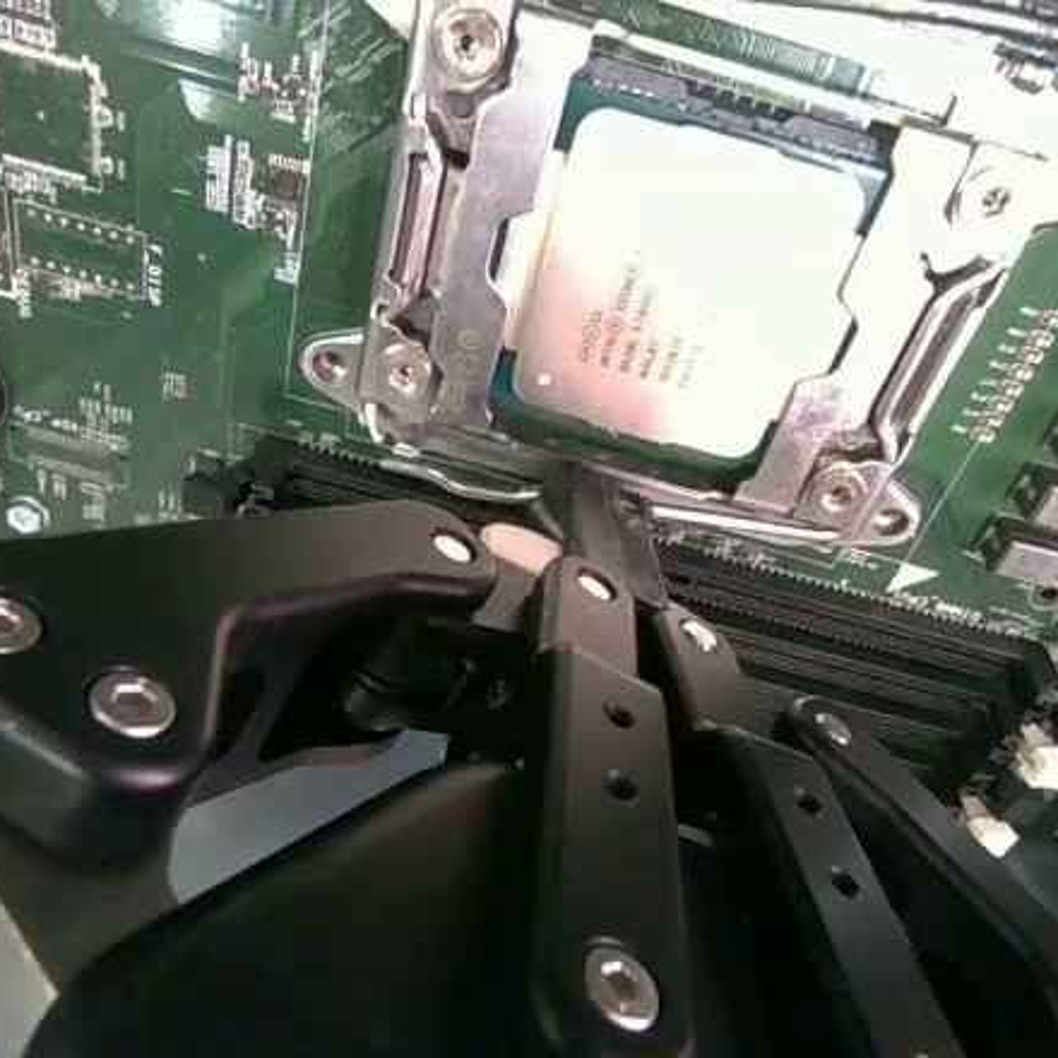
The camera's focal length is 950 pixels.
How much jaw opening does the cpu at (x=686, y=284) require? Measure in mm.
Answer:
44 millimeters
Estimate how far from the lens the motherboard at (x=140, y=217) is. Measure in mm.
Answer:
142 millimeters
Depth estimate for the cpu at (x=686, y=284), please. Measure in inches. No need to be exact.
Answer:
5 inches
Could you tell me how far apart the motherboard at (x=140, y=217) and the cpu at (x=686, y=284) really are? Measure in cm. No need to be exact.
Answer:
8 centimeters
